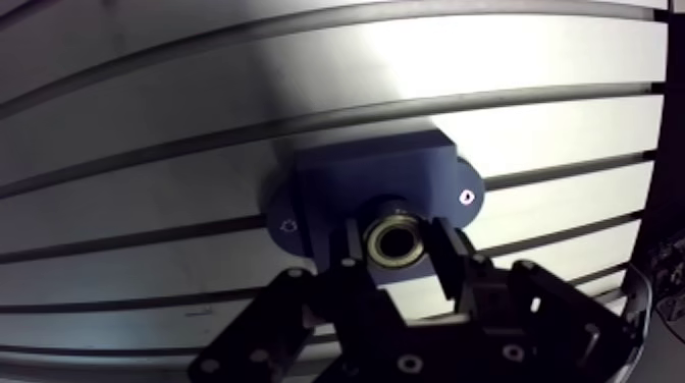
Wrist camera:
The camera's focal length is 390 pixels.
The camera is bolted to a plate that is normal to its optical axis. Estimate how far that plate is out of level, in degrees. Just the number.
27

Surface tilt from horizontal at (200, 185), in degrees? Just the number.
0

